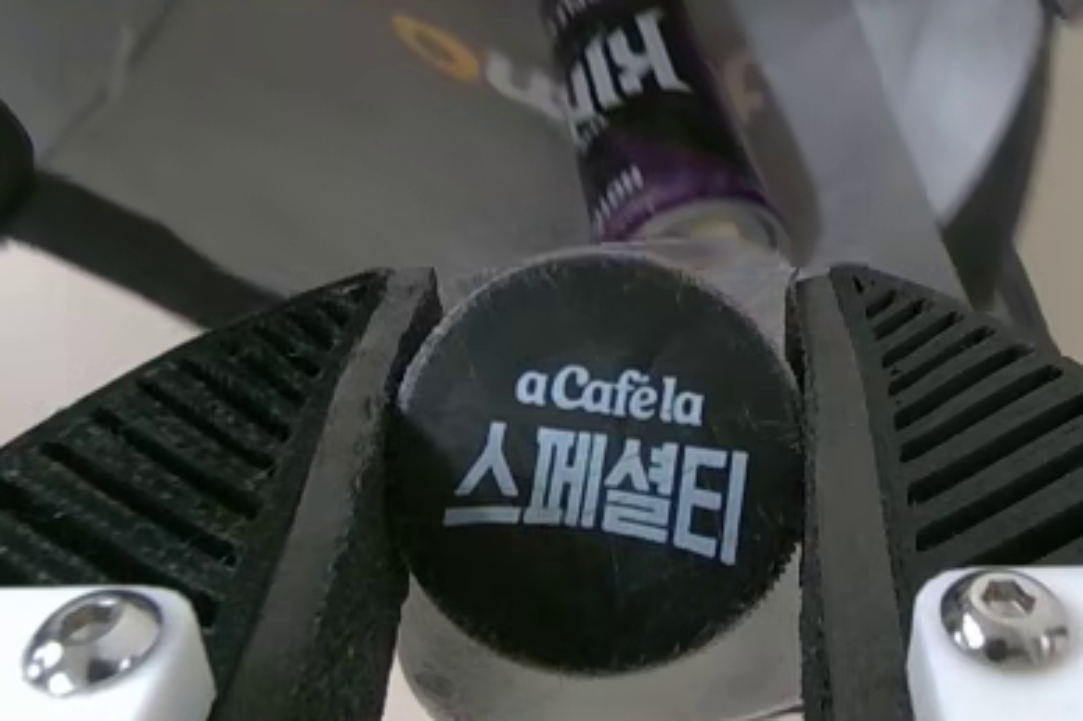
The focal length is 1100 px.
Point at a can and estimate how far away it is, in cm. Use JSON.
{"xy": [663, 154], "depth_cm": 32.2}
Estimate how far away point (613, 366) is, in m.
0.10
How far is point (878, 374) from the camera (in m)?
0.10
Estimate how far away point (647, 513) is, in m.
0.09
